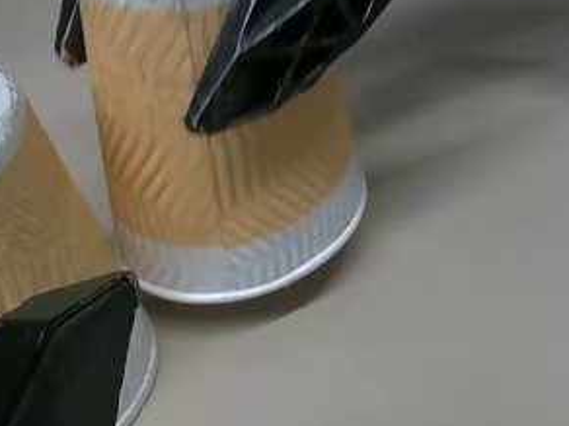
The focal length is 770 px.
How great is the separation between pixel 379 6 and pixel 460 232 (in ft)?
0.293

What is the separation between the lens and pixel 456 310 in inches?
8.39

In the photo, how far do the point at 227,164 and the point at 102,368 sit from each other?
10.6cm

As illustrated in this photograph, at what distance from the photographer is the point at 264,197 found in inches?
7.78

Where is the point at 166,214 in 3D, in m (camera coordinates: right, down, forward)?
(-0.030, 0.001, 0.200)

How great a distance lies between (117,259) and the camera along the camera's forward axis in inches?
8.46

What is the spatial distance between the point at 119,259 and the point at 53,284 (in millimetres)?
37

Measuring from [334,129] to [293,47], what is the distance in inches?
1.92

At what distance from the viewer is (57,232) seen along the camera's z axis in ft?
0.599

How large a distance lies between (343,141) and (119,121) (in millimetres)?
61

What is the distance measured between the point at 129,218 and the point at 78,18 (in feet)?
0.171

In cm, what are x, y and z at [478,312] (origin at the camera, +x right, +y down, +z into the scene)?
(5.4, 2.8, 21.2)

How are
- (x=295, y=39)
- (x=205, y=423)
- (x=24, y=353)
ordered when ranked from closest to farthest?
(x=24, y=353) < (x=295, y=39) < (x=205, y=423)

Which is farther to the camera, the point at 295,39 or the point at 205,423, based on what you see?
the point at 205,423

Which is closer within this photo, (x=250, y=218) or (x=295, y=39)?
(x=295, y=39)

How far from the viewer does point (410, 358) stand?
203 millimetres

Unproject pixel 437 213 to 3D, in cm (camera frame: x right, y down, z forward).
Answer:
(4.8, 0.0, 24.1)

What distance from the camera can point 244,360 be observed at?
0.682ft

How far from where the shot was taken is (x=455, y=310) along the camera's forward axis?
21.3 cm

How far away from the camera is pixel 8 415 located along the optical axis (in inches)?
2.59

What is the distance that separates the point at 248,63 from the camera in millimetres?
155

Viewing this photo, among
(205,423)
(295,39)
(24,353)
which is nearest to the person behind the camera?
(24,353)
